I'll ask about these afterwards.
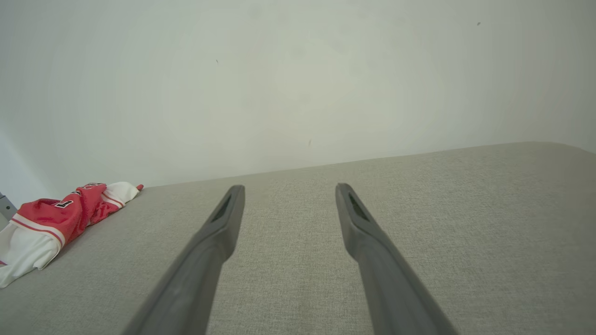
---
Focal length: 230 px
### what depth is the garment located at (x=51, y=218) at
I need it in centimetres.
roughly 38.9 cm

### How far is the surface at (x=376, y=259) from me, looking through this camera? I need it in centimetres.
roughly 7.3 cm

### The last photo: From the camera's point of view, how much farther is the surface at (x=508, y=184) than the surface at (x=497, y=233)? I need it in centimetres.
roughly 6.0 cm

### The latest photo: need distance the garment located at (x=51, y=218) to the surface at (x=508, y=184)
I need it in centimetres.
roughly 71.8 cm

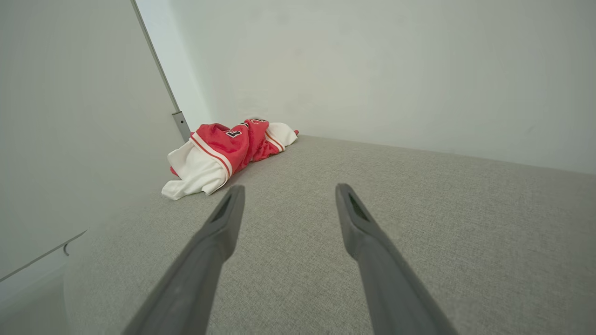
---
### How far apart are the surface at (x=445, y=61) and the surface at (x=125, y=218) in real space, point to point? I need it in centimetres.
roughly 64.6 cm

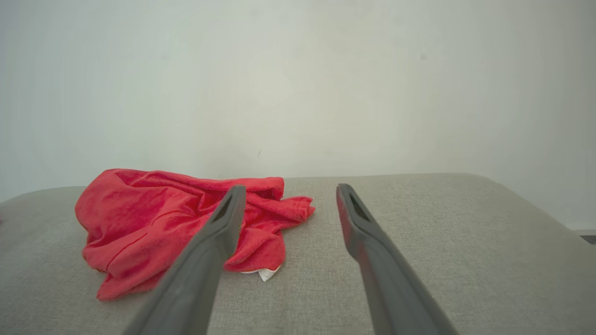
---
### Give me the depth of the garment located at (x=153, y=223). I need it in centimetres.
roughly 21.3 cm

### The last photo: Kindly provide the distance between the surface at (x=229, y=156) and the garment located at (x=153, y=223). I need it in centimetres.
roughly 40.9 cm

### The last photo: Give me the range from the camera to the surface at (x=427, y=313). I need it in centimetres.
roughly 5.5 cm

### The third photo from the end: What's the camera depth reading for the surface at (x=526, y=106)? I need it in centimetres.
roughly 48.0 cm

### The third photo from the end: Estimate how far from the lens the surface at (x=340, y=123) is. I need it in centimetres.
roughly 57.3 cm

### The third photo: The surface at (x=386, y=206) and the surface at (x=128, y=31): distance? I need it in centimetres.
roughly 65.2 cm

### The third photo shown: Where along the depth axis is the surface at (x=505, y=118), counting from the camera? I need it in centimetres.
roughly 50.7 cm

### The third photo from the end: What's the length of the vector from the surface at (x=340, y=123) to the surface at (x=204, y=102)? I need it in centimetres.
roughly 36.7 cm

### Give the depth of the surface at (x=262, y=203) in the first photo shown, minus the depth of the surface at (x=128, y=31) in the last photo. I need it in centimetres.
-13.1 cm

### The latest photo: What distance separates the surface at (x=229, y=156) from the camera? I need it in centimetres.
roughly 60.4 cm

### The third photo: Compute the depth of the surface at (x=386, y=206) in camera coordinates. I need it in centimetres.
roughly 33.2 cm

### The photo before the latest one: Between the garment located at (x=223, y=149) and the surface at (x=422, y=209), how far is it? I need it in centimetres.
roughly 31.7 cm

